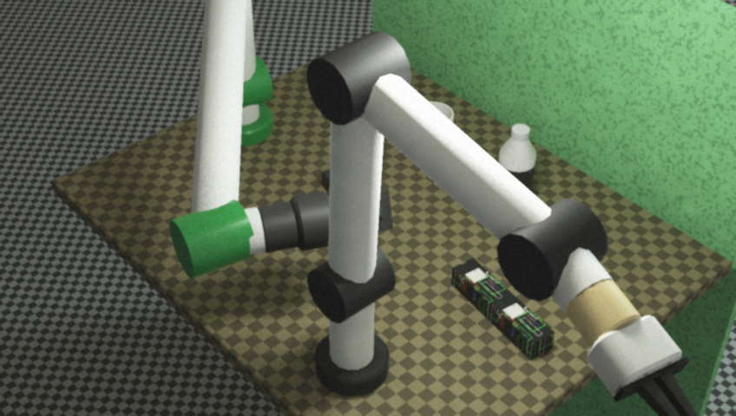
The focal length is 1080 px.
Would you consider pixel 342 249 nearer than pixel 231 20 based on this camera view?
Yes

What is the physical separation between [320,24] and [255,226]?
2390 mm

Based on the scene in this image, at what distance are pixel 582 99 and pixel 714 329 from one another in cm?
48.3

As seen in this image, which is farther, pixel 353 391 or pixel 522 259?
pixel 353 391

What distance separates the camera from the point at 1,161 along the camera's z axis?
323.1 cm

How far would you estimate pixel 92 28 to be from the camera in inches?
150.23

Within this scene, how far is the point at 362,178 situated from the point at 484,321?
1.524ft

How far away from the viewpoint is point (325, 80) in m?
1.245

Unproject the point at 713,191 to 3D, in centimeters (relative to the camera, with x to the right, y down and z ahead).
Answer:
(58.3, -2.7, 182.8)

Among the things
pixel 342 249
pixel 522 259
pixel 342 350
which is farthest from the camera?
pixel 342 350

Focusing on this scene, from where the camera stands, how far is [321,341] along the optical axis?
1.621 meters

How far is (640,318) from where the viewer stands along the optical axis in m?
1.151

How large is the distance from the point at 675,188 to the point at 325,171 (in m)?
0.617

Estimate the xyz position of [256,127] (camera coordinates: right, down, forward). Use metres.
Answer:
(-0.210, -0.151, 2.034)

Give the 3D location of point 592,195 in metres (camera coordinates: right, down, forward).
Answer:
(0.403, -0.023, 1.942)

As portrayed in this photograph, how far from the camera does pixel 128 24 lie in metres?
3.835

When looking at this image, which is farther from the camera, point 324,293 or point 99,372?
point 99,372

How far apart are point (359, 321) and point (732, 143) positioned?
69.8cm

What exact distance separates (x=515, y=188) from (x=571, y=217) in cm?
7.0

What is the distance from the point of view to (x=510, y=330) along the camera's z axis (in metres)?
1.657

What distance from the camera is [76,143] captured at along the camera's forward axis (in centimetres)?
330.2

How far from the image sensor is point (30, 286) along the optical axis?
111.36 inches

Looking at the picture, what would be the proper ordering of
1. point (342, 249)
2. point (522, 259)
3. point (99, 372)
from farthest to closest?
point (99, 372)
point (342, 249)
point (522, 259)
